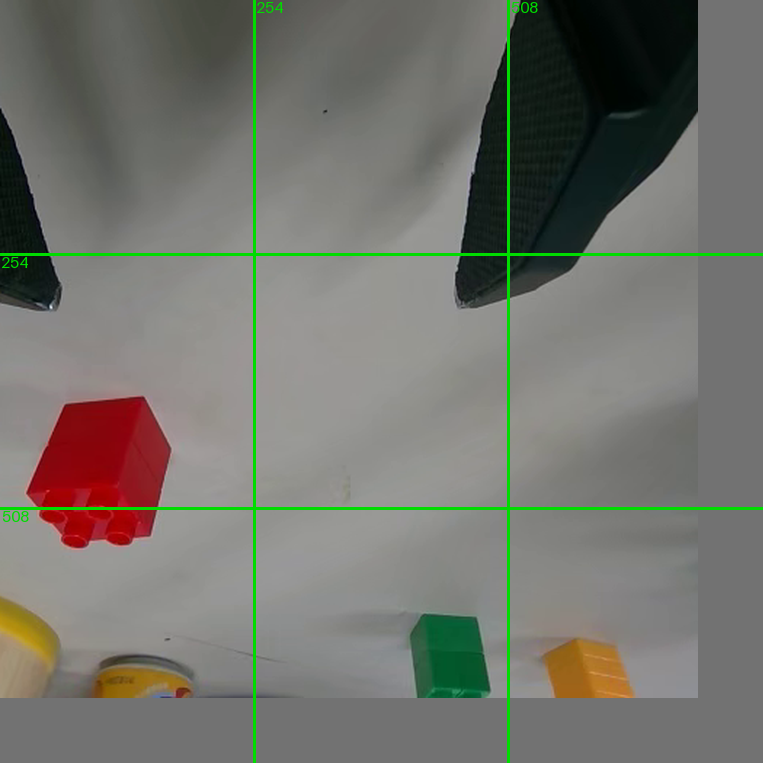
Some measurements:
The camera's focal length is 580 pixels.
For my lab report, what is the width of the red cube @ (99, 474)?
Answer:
3.9 centimeters
